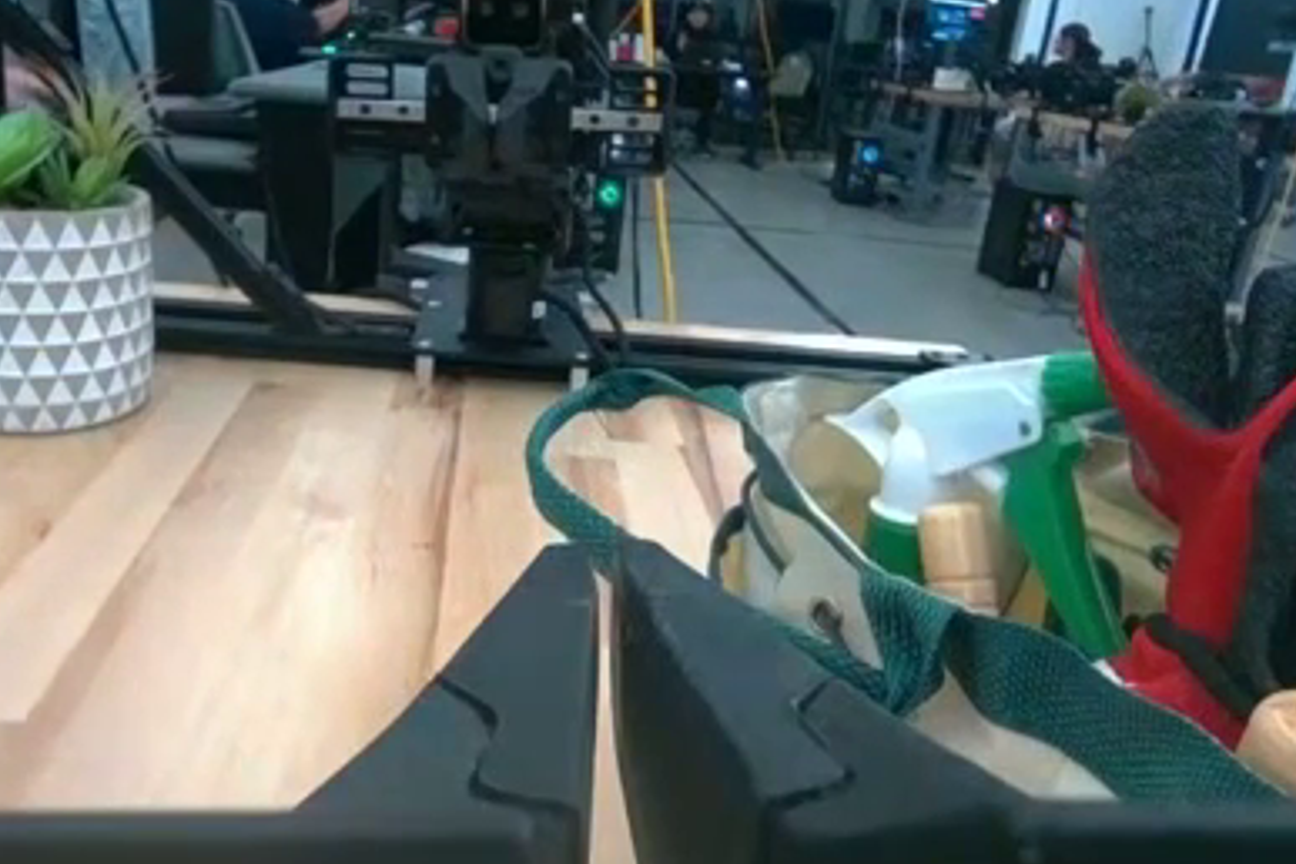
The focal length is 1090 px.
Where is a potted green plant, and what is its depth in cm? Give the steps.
Pixel: (28, 212)
Edges: (7, 114), (64, 431)
Size in the image = sqrt((64 - 7)**2 + (431 - 114)**2) = 322 px
True size ~ 17.7 cm
Depth = focal length * true size / size in the image = 1090 * 17.7 / 322 = 59.9 cm
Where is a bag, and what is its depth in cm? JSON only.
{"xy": [1033, 714], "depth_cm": 19.6}
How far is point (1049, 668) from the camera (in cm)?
19.4
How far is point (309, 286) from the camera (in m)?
1.275
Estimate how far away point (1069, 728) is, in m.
0.191
